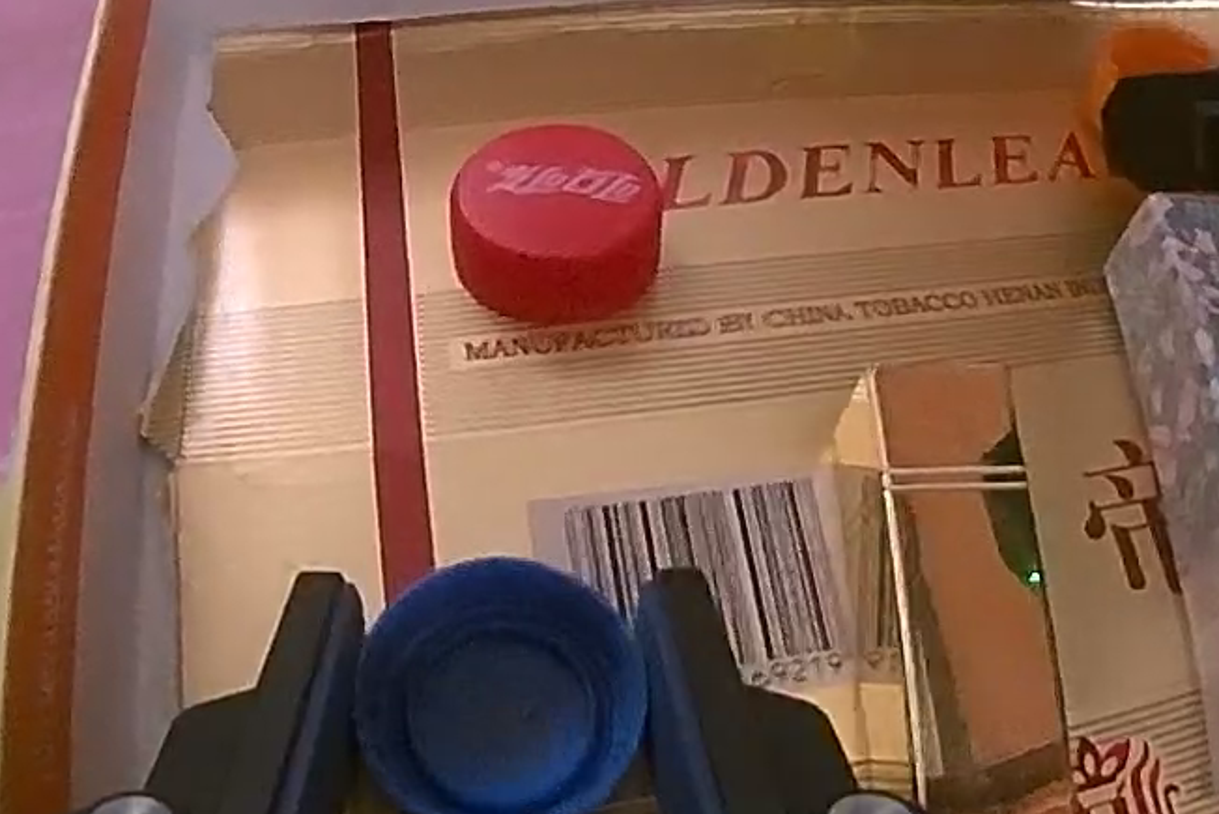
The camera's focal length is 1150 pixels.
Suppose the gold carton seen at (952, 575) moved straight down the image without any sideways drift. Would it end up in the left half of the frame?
No.
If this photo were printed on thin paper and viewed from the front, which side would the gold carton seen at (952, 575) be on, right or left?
Right.
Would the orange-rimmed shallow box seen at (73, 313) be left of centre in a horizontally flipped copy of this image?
No.
